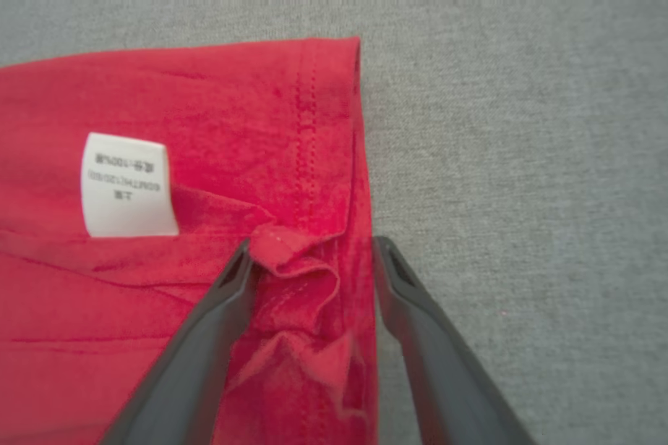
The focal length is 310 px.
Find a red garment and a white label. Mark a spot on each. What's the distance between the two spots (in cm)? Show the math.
Red garment: pixel (69, 301), depth ≈ 10.5 cm
White label: pixel (127, 201), depth ≈ 9.1 cm
Gap in the image plane ≈ 4.4 cm
Depth gap = 10.5 − 9.1 = 1.4 cm
Distance = √(gap in the image plane² + depth gap²) = √(4.4² + 1.4²) = 4.6 cm
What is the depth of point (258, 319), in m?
0.093
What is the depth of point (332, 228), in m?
0.099
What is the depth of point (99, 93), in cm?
10.8
